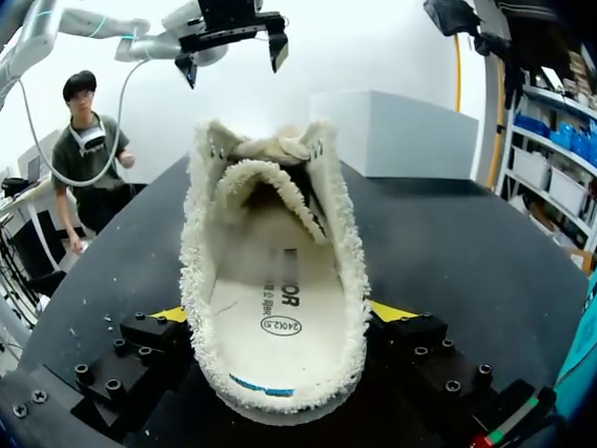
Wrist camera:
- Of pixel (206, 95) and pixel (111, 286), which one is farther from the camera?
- Pixel (206, 95).
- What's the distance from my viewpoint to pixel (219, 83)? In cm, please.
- 114.7 cm.
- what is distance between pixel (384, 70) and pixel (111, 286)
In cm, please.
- 171.6 cm.
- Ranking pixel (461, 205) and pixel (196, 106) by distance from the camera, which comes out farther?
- Pixel (196, 106).
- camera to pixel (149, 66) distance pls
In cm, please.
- 96.0 cm.
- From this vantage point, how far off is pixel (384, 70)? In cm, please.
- 119.3 cm.
